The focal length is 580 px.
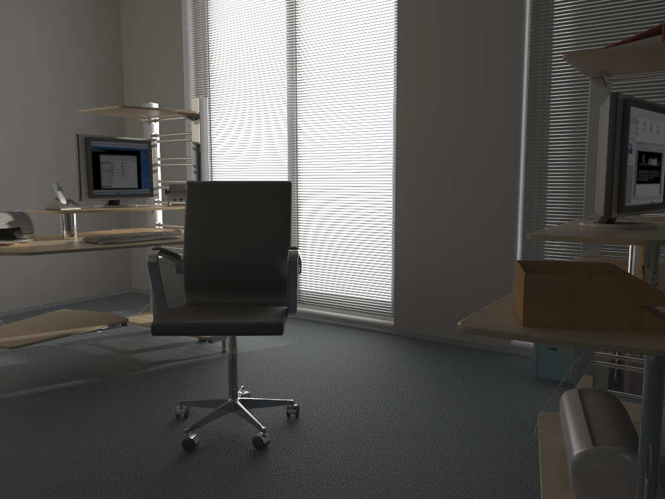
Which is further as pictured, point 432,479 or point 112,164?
point 112,164

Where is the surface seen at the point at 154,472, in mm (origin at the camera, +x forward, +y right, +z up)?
(2089, -644, -807)

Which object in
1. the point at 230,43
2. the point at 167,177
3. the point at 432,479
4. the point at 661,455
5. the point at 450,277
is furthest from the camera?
the point at 167,177

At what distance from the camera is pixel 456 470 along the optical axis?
210 centimetres

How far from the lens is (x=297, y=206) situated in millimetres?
4534

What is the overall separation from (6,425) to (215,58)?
327 cm

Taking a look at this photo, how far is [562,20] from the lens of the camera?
3227 millimetres

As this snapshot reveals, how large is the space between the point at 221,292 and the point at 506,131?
1.94 m

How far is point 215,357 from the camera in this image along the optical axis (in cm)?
343

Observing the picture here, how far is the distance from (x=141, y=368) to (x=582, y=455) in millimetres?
2526

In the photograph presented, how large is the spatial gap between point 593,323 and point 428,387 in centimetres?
179

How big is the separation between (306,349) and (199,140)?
4.83ft

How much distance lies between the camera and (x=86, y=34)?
16.2 ft

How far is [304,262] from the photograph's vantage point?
4404mm

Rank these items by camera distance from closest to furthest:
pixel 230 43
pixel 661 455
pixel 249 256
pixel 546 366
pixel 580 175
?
1. pixel 661 455
2. pixel 249 256
3. pixel 546 366
4. pixel 580 175
5. pixel 230 43

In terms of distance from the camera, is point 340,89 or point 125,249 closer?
point 340,89

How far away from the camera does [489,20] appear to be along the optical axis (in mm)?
3383

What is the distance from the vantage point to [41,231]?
186 inches

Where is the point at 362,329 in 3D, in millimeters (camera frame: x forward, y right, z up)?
(4057, 213, -565)

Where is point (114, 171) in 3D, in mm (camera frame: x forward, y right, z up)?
(3401, -1287, 462)

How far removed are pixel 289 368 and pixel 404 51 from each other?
212cm

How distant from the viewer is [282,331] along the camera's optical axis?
2.12 metres
